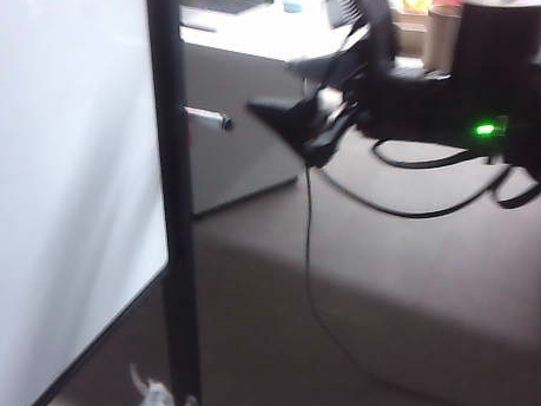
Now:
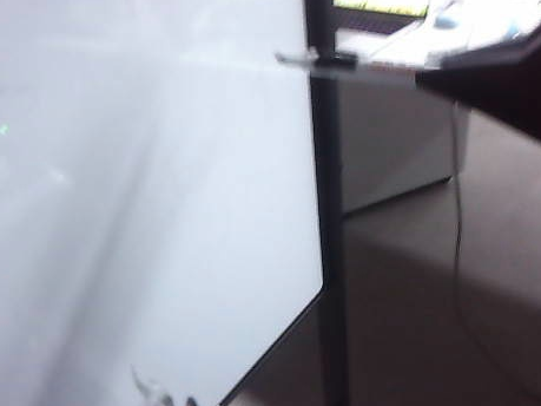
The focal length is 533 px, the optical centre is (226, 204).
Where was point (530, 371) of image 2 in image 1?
[378, 359]
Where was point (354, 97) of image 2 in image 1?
[204, 88]
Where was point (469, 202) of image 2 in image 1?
[316, 201]
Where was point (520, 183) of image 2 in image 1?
[359, 184]
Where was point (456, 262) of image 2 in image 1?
[307, 258]
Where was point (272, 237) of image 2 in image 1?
[100, 185]
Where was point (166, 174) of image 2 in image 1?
out of view
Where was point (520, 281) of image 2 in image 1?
[364, 273]
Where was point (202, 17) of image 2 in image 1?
out of view
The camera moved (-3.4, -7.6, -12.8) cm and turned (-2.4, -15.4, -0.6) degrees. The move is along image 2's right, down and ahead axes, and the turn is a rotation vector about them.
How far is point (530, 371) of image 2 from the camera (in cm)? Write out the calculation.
In image 1: (378, 359)
Lens distortion: small
With the camera's turn undone = (378, 359) rotated by (2.4, 15.4, 0.6) degrees = (545, 355)
Disparity in y = 355 − 371 = -16 px
Pixels from centre = 355 − 204 = 151 px
Depth = (focal length × move down − pixels from centre × move ahead) ÷ disparity = (533 × (-7.6) − 151 × (-12.8)) ÷ (-16) = (-4050.8 − (-1932.8)) ÷ (-16) = -2118 ÷ (-16) = 132.4 cm
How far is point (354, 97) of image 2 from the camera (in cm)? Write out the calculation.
In image 1: (204, 88)
Lens distortion: small
With the camera's turn undone = (204, 88) rotated by (2.4, 15.4, 0.6) degrees = (351, 61)
Disparity in y = 61 − 97 = -36 px
Pixels from centre = 61 − 204 = -143 px
Depth = (focal length × move down − pixels from centre × move ahead) ÷ disparity = (533 × (-7.6) − (-143) × (-12.8)) ÷ (-36) = (-4050.8 − 1830.4) ÷ (-36) = -5881.2 ÷ (-36) = 163.4 cm
